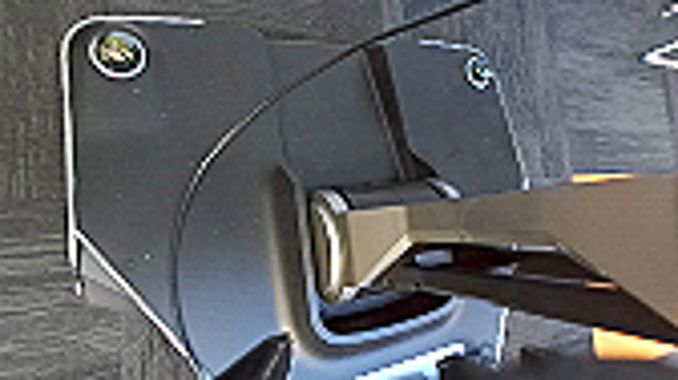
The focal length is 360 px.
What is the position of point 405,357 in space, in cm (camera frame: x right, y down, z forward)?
(9.0, 19.8, 45.4)

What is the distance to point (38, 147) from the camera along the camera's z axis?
585 millimetres

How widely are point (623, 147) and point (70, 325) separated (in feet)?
5.43

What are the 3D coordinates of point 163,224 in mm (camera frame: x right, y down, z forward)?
(-180, 26, 382)

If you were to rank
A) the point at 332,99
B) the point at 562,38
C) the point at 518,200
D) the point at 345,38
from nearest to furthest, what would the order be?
the point at 518,200
the point at 332,99
the point at 345,38
the point at 562,38

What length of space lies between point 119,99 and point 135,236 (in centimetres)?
15.1

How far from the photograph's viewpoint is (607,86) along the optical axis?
4.164 feet

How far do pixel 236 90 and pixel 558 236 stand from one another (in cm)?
39.1

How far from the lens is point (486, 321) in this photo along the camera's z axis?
0.52 metres

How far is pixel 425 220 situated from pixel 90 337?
609 millimetres

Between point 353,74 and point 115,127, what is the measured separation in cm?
34.7

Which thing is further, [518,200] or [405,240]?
[405,240]

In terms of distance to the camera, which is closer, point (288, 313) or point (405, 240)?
point (405, 240)

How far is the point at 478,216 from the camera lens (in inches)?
8.56

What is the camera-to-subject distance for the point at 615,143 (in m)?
1.26

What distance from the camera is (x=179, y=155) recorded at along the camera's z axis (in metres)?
0.40

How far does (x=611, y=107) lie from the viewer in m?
1.27

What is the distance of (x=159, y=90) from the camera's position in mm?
411

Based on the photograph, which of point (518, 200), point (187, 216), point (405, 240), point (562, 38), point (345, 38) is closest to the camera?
point (518, 200)

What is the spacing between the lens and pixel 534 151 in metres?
1.08

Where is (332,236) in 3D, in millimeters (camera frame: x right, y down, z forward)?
(-1, 37, 365)

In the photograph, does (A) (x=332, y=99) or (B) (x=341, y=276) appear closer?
(B) (x=341, y=276)

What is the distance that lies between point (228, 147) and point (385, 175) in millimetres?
229
